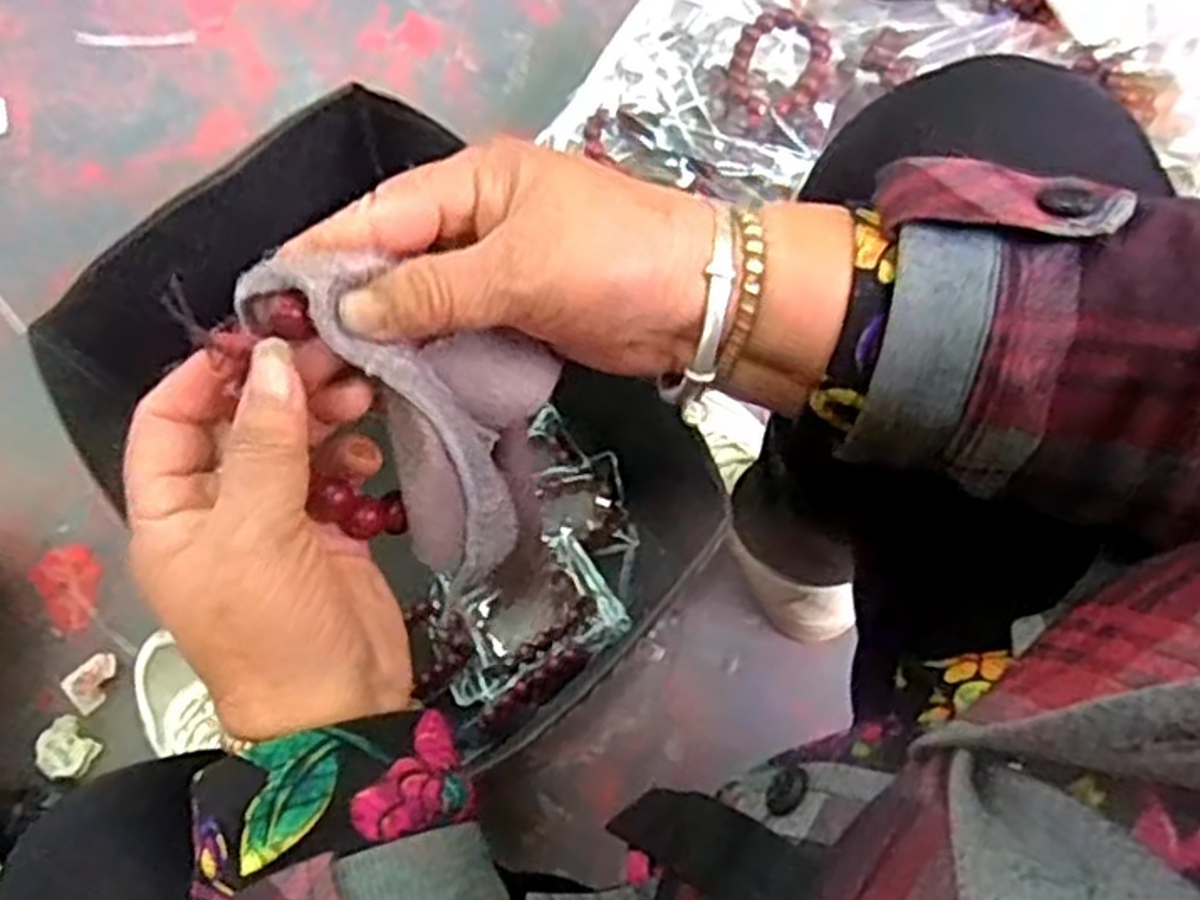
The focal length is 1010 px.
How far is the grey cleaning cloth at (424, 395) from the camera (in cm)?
32.9
